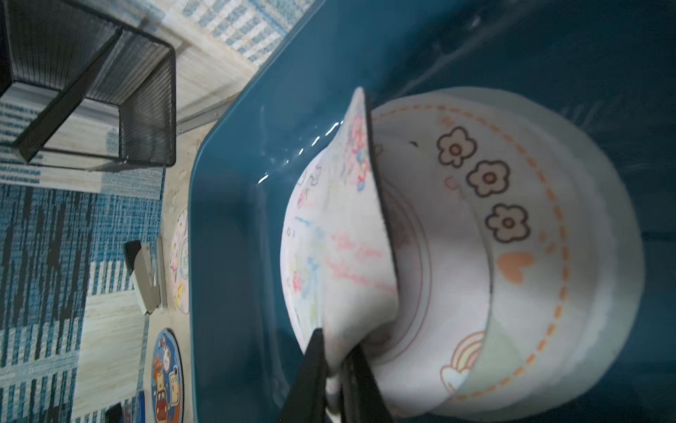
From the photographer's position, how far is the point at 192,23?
0.784 ft

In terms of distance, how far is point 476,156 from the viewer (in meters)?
0.127

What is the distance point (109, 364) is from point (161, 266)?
29.3cm

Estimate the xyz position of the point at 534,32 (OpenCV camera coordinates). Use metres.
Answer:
(0.106, -0.087, 0.125)

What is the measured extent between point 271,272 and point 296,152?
0.116 metres

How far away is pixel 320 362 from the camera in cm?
7.6

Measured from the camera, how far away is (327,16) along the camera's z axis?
13.3 cm

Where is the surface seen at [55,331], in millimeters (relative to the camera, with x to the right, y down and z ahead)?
(-581, 237, 495)

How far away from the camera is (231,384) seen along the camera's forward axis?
201 millimetres

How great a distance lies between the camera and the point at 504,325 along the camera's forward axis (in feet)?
0.376

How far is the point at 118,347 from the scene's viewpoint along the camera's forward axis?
57.3cm

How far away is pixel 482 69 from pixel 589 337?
135 millimetres

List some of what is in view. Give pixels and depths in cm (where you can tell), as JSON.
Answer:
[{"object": "teal storage box", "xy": [226, 256], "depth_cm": 23.0}, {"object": "pale pastel coaster", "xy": [336, 238]}]

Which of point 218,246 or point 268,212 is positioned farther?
point 268,212

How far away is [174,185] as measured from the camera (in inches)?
19.84

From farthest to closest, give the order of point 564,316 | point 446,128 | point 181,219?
point 181,219, point 446,128, point 564,316

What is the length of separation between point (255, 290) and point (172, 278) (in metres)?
0.318

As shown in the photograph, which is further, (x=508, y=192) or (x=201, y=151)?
(x=201, y=151)
